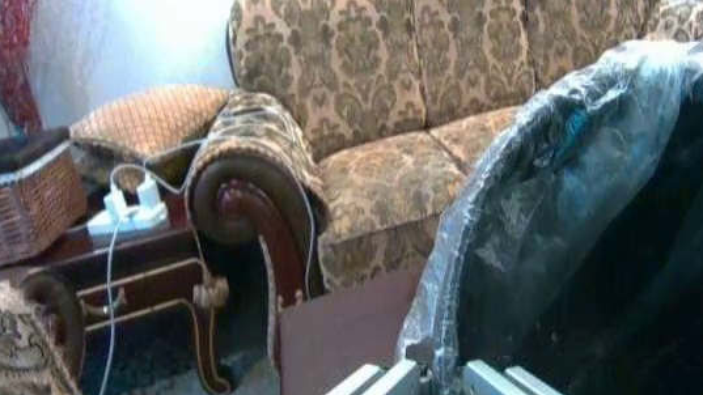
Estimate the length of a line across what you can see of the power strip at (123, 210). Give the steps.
True size ≈ 23.0 cm
Opposite edges: (86, 223), (159, 198)
Apparent size = √((159 − 86)² + (223 − 198)²) = 77 px
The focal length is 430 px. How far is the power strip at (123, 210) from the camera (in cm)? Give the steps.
Distance = focal length × true size / apparent size = 430 × 23.0 / 77 = 128.4 cm
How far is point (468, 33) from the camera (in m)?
1.88
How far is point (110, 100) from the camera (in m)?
1.85
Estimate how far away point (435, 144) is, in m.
1.73
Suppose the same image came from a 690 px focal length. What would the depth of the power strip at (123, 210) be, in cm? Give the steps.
Distance = focal length × true size / apparent size = 690 × 23.0 / 77 = 206.1 cm
